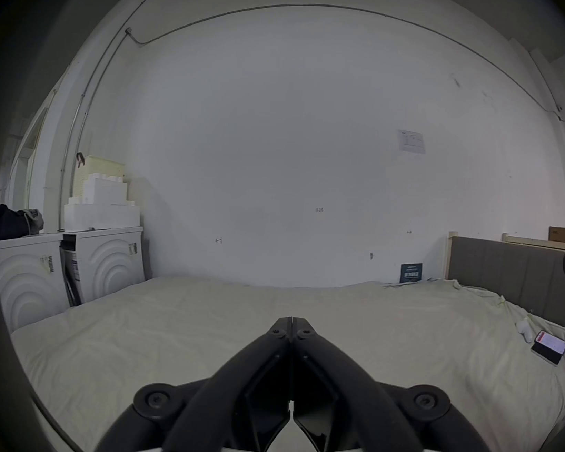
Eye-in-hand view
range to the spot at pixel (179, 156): 1.26 m
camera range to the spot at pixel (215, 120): 1.23 m
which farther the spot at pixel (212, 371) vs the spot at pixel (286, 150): the spot at pixel (286, 150)
